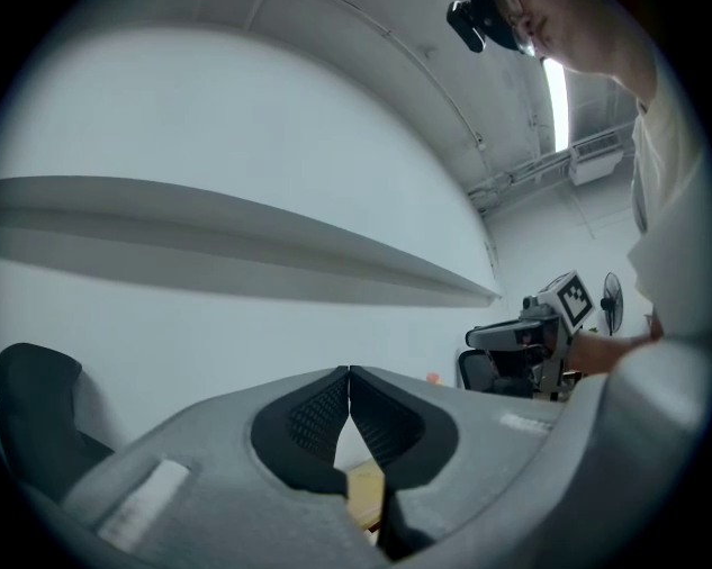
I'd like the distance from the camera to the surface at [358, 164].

540 millimetres.

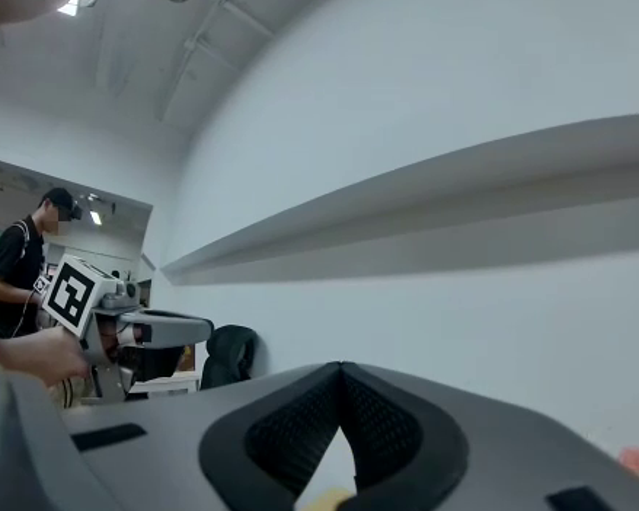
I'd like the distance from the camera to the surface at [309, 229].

752 millimetres.

